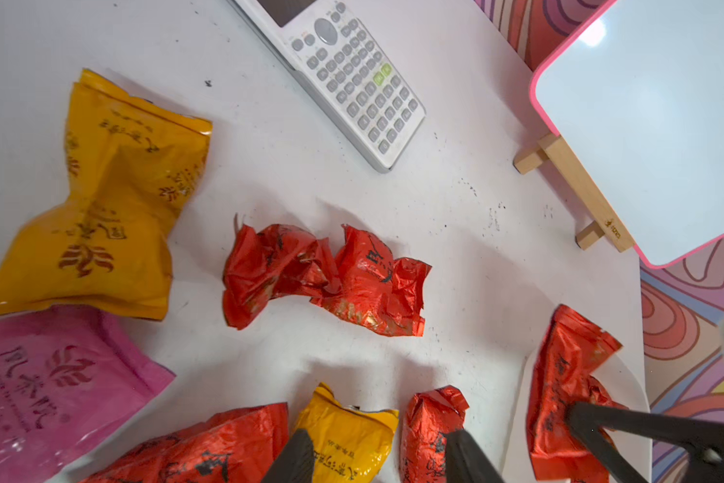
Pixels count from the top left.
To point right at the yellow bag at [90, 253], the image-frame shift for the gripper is up.
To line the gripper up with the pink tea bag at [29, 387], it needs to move 12.8 cm to the left.
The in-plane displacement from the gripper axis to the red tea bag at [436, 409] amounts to 4.1 cm to the right and 9.6 cm down.
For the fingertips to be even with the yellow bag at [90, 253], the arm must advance 4.8 cm.
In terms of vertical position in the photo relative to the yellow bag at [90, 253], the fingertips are further down.
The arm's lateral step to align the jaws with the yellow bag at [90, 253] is 10.7 cm to the left.
